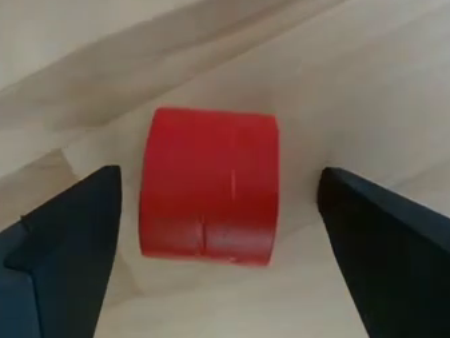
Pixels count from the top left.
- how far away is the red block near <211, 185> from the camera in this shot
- Measured from the camera, the red block near <211, 185> is 9.7 cm away.
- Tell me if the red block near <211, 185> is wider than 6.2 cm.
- no
